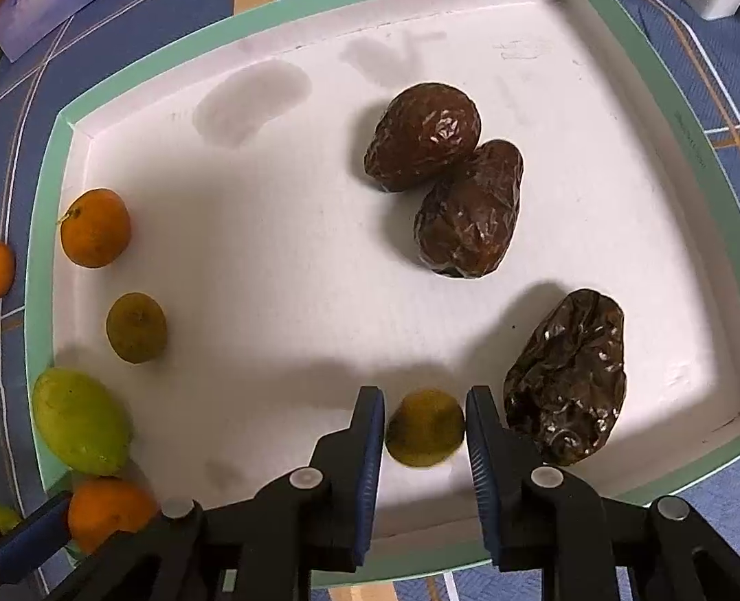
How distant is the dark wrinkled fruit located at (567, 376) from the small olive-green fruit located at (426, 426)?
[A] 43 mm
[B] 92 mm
A
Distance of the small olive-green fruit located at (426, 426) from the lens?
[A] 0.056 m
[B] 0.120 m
B
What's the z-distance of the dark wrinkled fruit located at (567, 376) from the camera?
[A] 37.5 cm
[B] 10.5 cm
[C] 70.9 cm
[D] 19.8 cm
B
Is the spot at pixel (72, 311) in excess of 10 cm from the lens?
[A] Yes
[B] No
A
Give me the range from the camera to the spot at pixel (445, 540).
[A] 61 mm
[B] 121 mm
B
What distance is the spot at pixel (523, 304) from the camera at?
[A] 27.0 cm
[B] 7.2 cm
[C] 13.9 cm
C
